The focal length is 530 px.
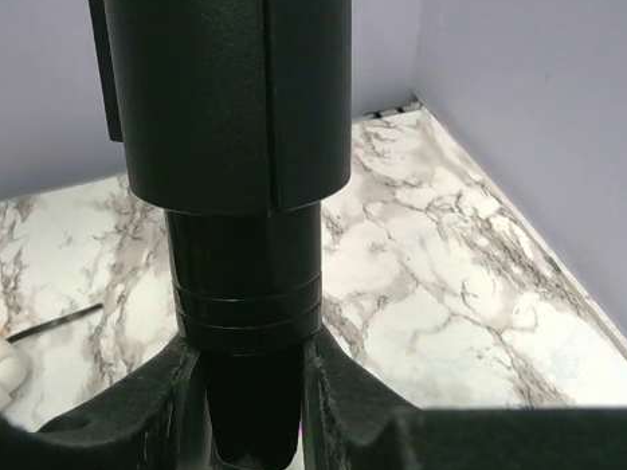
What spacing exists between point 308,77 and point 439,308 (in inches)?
15.29

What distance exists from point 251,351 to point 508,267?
41.4 centimetres

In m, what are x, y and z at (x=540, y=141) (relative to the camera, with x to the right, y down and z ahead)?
(0.201, -0.083, 0.483)

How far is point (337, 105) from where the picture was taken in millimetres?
94

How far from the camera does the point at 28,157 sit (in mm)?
579

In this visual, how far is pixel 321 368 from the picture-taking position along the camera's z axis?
10.0 cm

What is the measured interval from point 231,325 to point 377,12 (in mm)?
570

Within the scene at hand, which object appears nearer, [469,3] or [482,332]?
[482,332]

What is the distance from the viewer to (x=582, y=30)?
16.05 inches

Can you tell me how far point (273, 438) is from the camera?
0.390ft

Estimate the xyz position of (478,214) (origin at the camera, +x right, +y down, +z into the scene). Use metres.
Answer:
(0.160, -0.020, 0.524)

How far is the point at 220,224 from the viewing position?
93 mm

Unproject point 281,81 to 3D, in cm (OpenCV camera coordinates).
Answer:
(-0.5, -2.4, 8.2)

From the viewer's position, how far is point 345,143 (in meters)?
0.100

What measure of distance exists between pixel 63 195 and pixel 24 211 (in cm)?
4.4

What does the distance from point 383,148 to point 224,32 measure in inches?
21.01

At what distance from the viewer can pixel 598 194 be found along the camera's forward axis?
0.432 m

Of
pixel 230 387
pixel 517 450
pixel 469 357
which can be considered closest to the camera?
pixel 517 450

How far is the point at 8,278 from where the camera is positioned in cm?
48.5

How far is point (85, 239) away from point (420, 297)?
0.331m

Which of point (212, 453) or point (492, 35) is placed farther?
point (492, 35)

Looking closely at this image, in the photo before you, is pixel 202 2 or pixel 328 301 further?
pixel 328 301

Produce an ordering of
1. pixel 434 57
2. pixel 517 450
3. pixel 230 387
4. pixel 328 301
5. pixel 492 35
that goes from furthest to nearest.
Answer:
pixel 434 57 > pixel 492 35 > pixel 328 301 > pixel 230 387 > pixel 517 450
